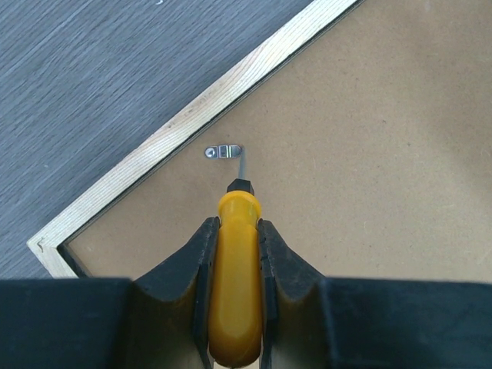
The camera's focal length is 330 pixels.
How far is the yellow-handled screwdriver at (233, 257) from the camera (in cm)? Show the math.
Actual span ≈ 1.3 cm
Endpoints: (214, 257), (258, 257)
Apparent span = 258 − 214 = 44 px
Distance = focal length × actual span ÷ apparent span = 330 × 1.3 ÷ 44 = 9.8 cm
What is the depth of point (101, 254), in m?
0.222
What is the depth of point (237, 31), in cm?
20.6
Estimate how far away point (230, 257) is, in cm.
9.9
